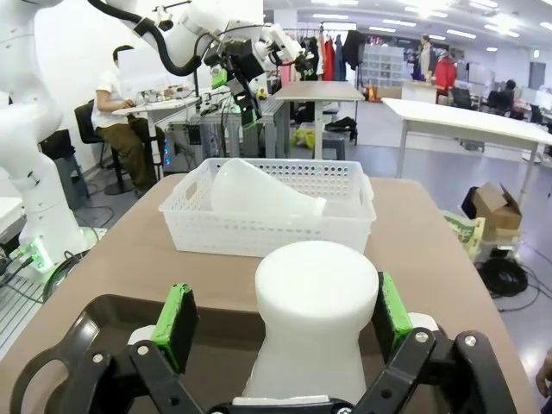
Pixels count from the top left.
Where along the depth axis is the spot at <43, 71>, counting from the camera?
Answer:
2.068 metres
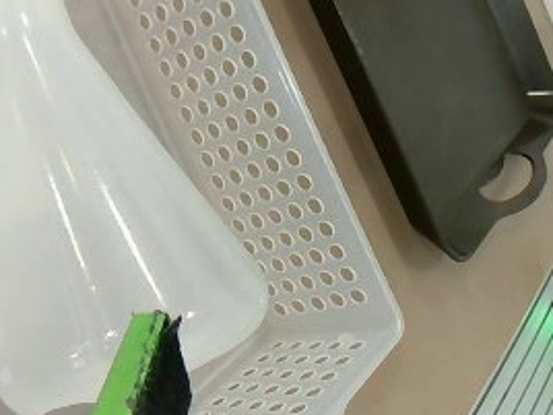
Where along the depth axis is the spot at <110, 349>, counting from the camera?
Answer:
0.231 metres
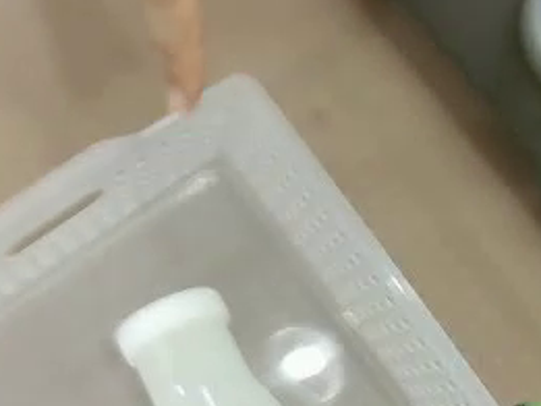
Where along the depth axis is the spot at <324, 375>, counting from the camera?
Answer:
0.373 metres
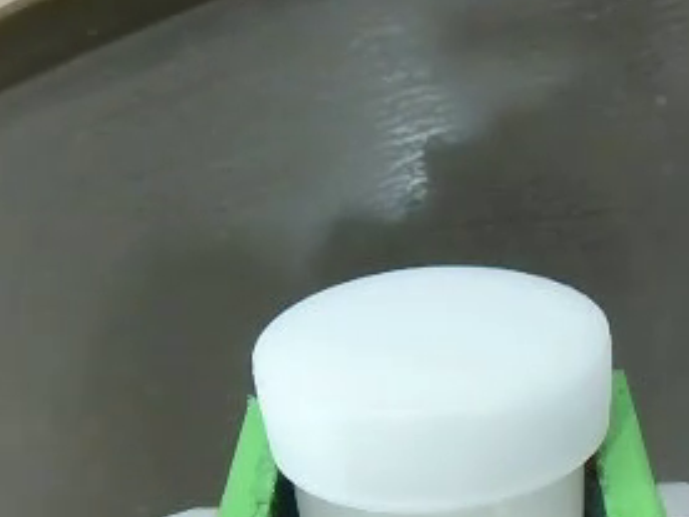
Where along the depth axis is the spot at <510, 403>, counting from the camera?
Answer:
0.113 metres
